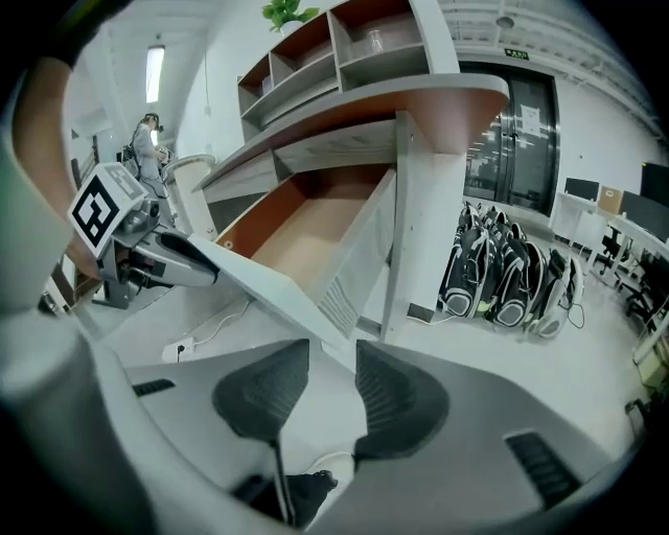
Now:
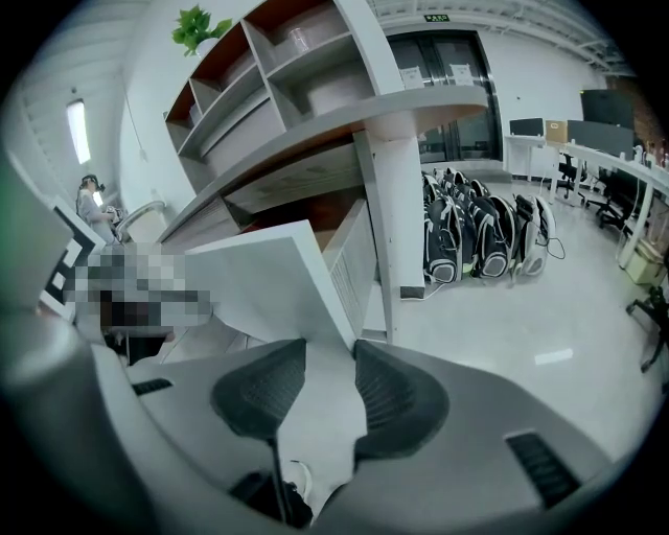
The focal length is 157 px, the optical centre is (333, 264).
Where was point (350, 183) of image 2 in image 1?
[387, 158]
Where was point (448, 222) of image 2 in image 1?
[478, 253]
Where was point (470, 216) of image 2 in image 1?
[501, 256]
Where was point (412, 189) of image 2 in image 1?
[450, 206]
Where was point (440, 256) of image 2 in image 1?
[460, 285]
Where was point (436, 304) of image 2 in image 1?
[441, 333]
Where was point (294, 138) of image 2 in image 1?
[346, 99]
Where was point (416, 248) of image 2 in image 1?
[438, 267]
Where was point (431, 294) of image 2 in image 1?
[439, 321]
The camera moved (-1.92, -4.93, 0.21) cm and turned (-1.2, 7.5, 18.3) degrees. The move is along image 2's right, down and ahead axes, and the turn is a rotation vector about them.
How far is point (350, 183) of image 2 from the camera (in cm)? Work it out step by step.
Match in image 1: (387, 158)
Lens distortion: too large to triangulate
Depth by eye ≈ 15.6 cm
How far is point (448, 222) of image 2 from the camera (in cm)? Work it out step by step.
Match in image 1: (478, 253)
Lens distortion: too large to triangulate
Depth by eye ≈ 61.1 cm
